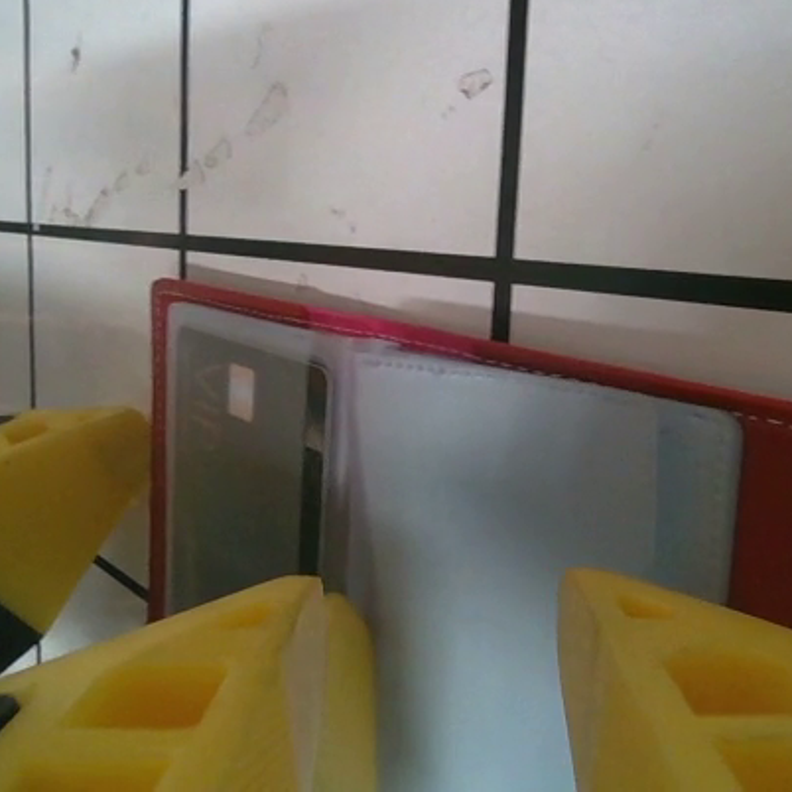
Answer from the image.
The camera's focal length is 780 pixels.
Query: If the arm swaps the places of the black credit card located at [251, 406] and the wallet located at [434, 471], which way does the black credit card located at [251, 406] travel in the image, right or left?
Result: right
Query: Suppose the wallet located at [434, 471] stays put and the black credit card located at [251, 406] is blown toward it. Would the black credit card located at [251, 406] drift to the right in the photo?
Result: yes
